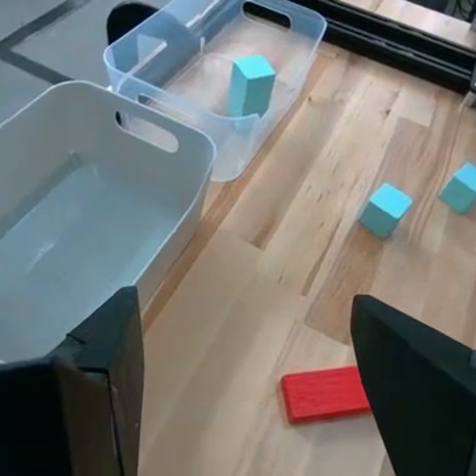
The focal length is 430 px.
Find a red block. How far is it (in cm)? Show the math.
Pixel: (324, 396)
Opposite edges: (321, 371), (328, 418)
Span in the image = √((328 - 321)² + (418 - 371)²) = 48 px
True span ≈ 2.9 cm
Depth = focal length × true span / span in the image = 430 × 2.9 / 48 = 26.0 cm
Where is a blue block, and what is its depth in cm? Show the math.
Pixel: (389, 204)
Opposite edges: (369, 230), (398, 191)
Span in the image = √((398 - 369)² + (230 - 191)²) = 49 px
True span ≈ 4.1 cm
Depth = focal length × true span / span in the image = 430 × 4.1 / 49 = 36.0 cm
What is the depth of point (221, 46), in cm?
50.2
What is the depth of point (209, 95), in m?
0.449
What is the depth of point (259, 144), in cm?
40.0
